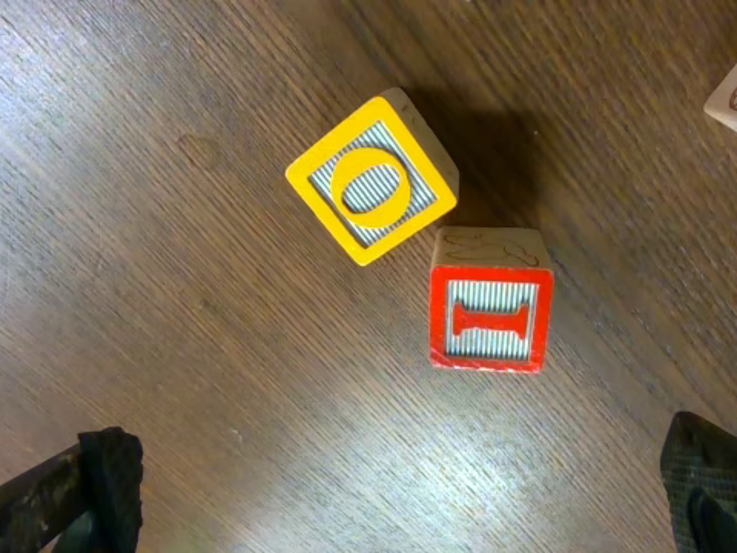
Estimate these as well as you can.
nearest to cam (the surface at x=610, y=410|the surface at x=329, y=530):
The surface at x=610, y=410.
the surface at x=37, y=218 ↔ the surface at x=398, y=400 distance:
14.1 centimetres.
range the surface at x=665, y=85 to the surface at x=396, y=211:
7.6 centimetres.
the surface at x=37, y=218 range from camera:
17.6 centimetres.
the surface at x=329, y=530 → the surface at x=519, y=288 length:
15.1 centimetres.
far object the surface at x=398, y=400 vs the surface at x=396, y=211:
The surface at x=398, y=400.
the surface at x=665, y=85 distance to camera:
12.3 centimetres.
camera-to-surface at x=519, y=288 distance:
12.0 centimetres.
